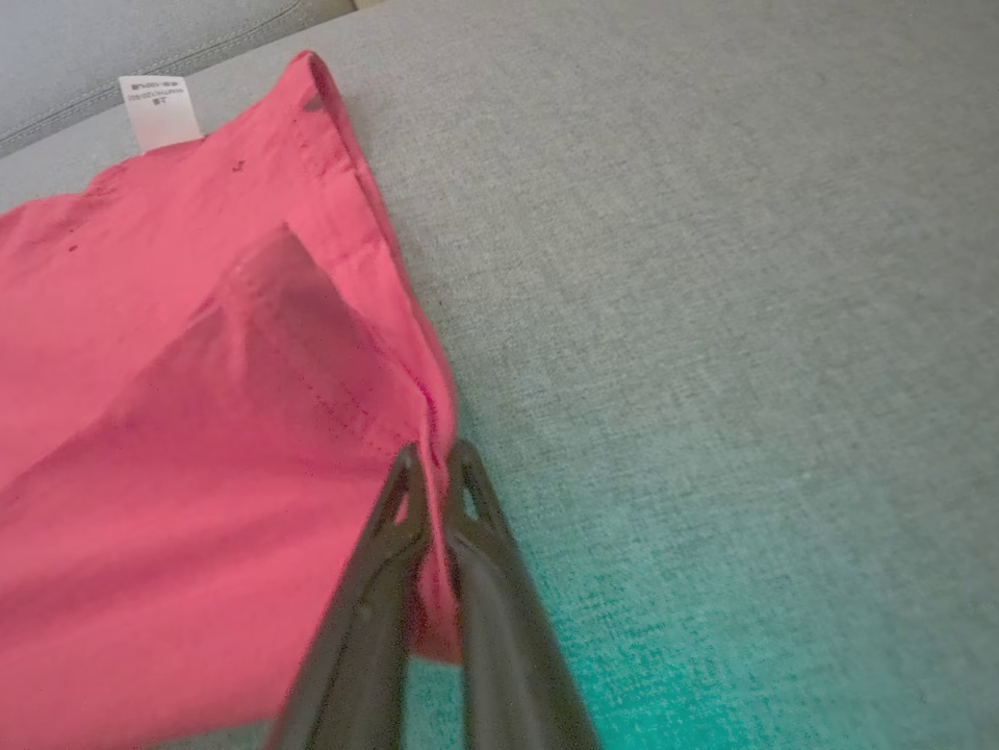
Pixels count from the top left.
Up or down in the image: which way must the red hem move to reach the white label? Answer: up
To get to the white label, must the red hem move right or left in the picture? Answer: left
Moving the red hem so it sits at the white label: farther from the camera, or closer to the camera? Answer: farther
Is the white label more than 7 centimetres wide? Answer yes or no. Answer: no
